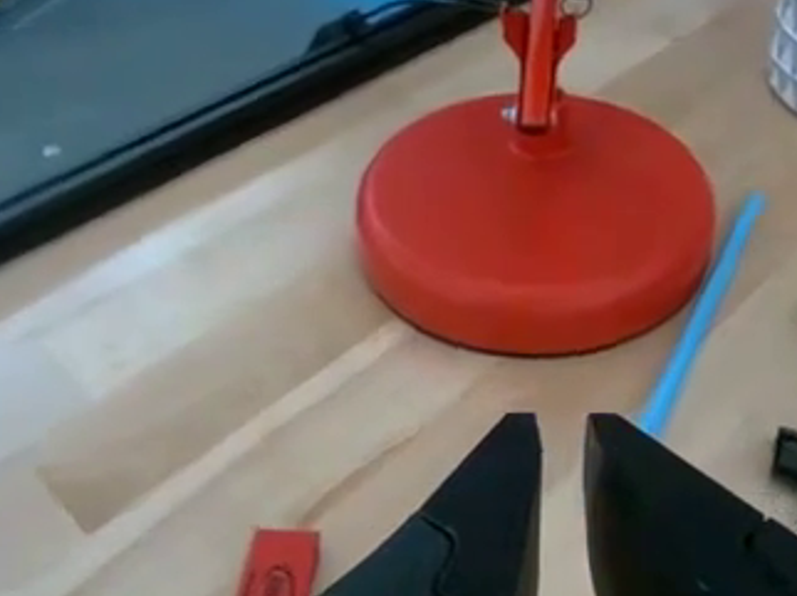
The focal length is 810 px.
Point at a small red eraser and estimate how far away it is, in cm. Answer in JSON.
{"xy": [285, 550], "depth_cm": 23.2}
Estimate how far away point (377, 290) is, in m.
0.311
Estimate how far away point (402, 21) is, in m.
0.445
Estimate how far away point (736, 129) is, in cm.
39.5
